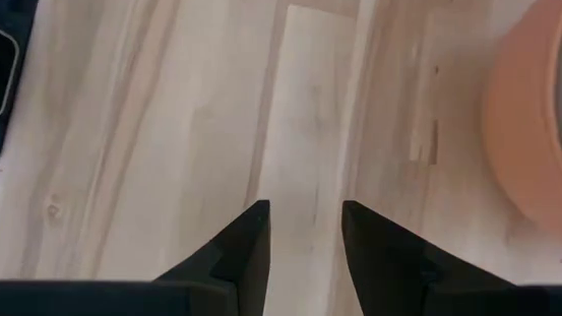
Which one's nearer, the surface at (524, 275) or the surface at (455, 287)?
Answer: the surface at (455, 287)
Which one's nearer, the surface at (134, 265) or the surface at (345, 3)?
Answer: the surface at (134, 265)
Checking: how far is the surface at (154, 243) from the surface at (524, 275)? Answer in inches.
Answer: 8.7 inches
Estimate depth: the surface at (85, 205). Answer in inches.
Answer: 7.0 inches
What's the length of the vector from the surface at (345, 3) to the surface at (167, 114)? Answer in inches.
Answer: 5.0 inches
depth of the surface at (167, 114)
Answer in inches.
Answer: 7.3 inches
